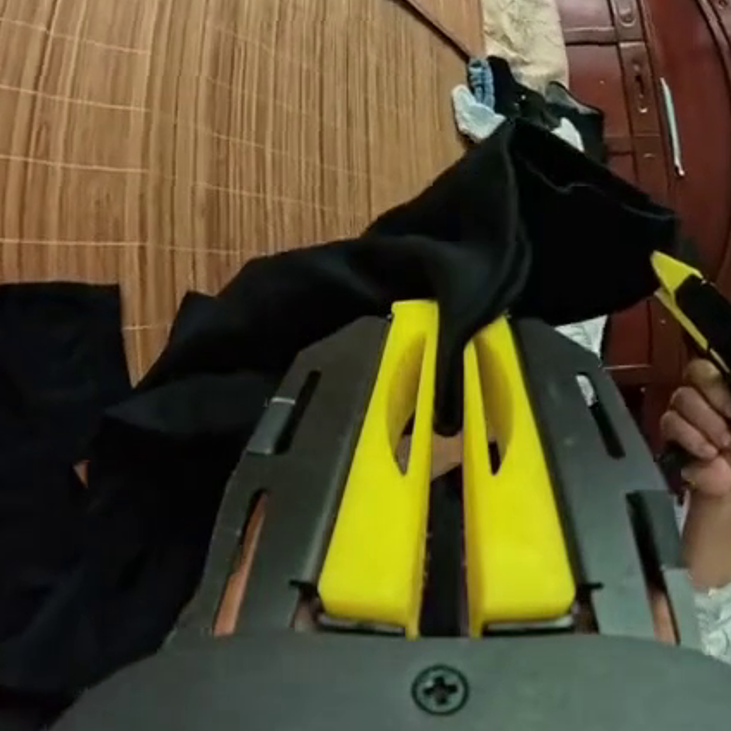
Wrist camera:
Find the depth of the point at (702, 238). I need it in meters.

It's 1.47 m away.

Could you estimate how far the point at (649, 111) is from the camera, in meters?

Its depth is about 1.48 m.

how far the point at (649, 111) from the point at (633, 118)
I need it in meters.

My estimate is 0.08 m.

